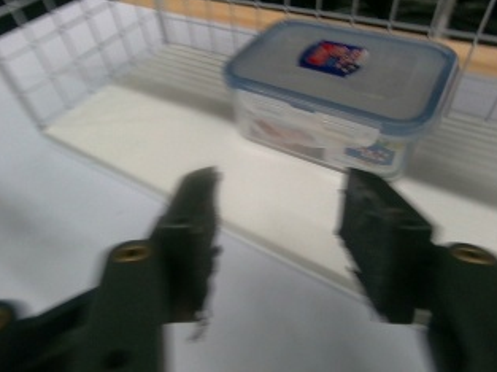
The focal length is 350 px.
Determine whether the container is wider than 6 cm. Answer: yes
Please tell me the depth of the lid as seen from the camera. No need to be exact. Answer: 19 cm
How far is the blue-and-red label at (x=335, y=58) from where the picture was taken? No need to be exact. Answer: 21 cm
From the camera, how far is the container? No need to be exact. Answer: 18 cm
